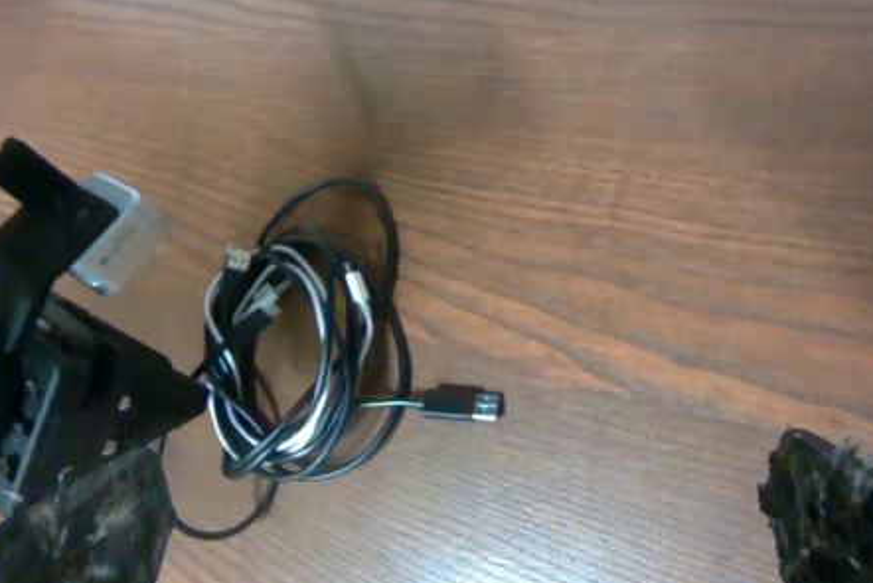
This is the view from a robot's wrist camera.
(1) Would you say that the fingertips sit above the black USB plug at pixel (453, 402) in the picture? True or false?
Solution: False
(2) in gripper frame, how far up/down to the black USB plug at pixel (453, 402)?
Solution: Down by 127 mm
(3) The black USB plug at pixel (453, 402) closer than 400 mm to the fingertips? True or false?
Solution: True
